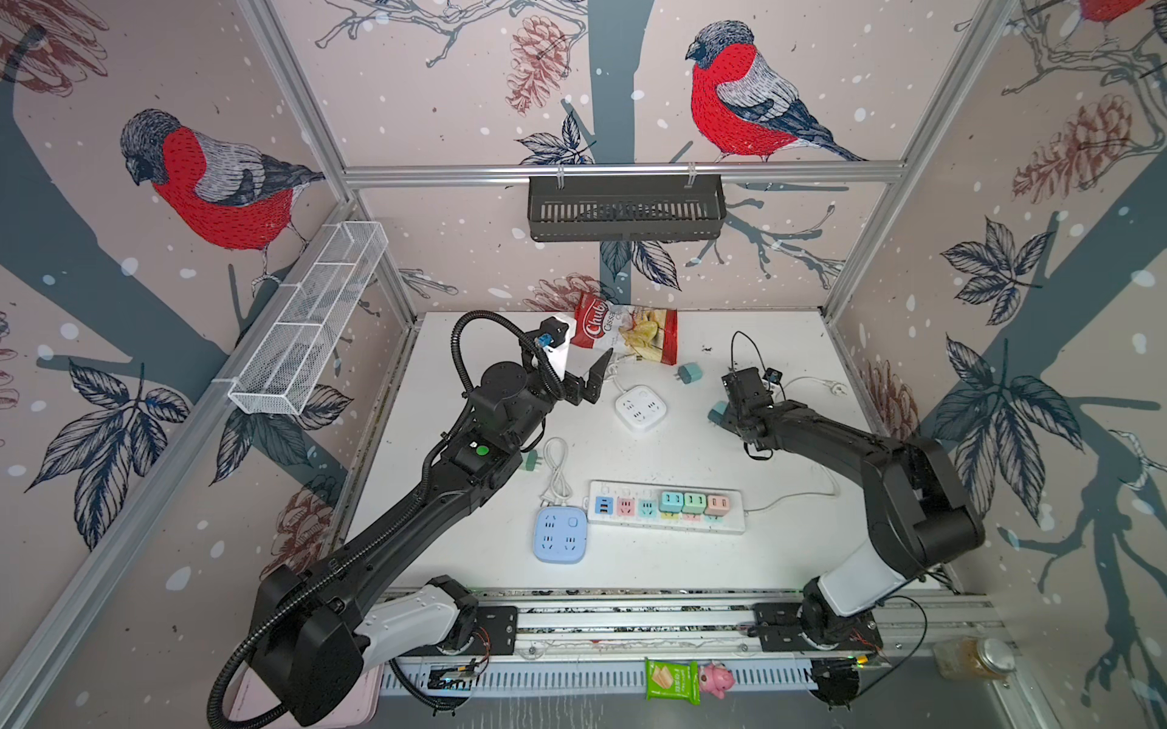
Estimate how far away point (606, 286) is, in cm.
122.1
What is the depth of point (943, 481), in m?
0.477
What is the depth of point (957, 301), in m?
0.797
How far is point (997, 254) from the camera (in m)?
0.714
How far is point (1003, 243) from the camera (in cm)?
70.2
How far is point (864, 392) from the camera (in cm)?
112.1
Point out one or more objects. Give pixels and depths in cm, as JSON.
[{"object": "green charger plug", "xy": [694, 503], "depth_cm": 81.9}, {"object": "pink charger plug", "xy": [718, 505], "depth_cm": 81.8}, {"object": "blue strip coiled cable", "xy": [560, 488], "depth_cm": 90.3}]
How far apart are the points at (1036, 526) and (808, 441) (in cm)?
41.0
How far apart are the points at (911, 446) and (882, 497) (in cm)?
7.7
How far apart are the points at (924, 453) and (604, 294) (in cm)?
87.2
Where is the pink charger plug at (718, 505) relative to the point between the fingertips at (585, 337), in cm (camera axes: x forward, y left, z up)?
10.6, -24.3, -30.7
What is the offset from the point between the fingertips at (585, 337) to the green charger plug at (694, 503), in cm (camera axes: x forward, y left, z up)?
10.7, -19.9, -30.5
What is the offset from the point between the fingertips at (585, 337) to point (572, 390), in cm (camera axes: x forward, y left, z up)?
-7.0, 1.7, -7.9
